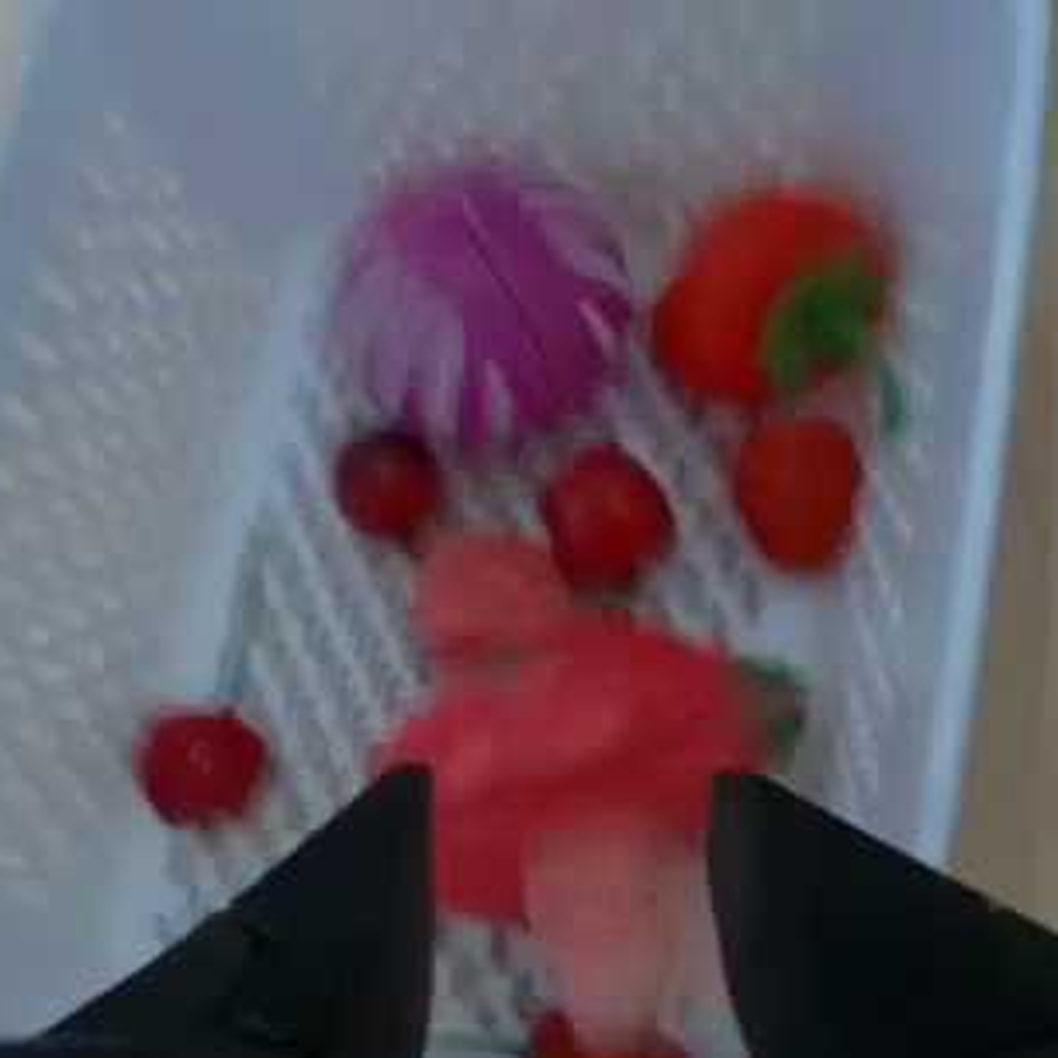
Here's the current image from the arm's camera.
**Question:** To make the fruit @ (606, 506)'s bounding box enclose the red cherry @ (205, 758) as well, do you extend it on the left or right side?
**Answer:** Left

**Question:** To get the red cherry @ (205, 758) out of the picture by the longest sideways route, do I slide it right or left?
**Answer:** Right

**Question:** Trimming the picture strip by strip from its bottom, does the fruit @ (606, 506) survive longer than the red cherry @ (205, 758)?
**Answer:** Yes

